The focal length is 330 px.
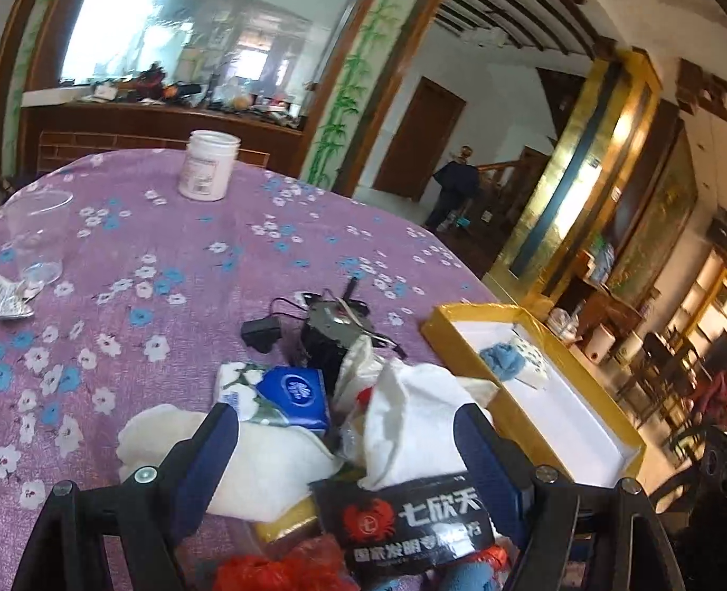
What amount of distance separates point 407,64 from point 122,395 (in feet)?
4.745

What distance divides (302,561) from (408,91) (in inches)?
206.13

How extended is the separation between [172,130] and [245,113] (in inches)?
11.27

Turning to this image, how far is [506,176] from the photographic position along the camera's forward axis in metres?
3.470

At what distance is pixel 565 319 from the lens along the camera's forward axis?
218.4cm

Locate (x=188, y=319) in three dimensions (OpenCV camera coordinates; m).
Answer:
(-0.152, 0.019, 0.252)

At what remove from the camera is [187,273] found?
0.304 meters

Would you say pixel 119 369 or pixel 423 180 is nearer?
pixel 119 369

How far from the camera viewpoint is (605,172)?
1.616 m

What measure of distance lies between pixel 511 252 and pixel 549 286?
38.2cm

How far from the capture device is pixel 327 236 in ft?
1.758

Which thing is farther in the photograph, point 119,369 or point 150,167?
point 150,167

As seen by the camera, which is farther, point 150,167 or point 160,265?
point 150,167

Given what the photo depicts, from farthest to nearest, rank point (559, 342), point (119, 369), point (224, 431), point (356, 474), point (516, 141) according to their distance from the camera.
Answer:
point (516, 141), point (559, 342), point (119, 369), point (356, 474), point (224, 431)

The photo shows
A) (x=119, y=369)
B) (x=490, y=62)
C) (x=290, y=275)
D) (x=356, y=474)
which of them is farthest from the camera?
(x=490, y=62)

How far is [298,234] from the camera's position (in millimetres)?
496

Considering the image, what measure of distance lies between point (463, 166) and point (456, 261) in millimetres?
2699

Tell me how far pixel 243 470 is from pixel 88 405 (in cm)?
11.8

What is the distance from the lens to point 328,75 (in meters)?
1.021

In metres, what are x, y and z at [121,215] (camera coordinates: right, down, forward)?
(-0.326, -0.117, 0.341)

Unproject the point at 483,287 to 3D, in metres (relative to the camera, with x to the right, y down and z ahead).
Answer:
(0.257, -0.021, 0.660)

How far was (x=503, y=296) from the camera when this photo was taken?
2.253 m

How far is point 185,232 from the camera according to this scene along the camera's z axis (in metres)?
0.370
